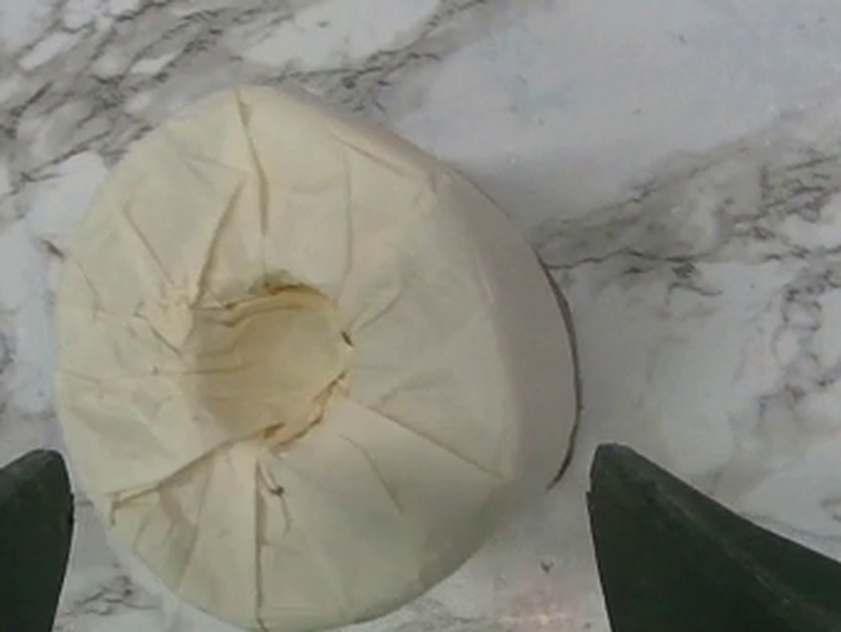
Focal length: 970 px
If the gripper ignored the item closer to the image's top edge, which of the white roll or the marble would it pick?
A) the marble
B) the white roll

B)

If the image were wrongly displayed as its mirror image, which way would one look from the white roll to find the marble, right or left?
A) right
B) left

B)

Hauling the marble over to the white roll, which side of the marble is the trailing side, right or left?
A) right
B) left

A)

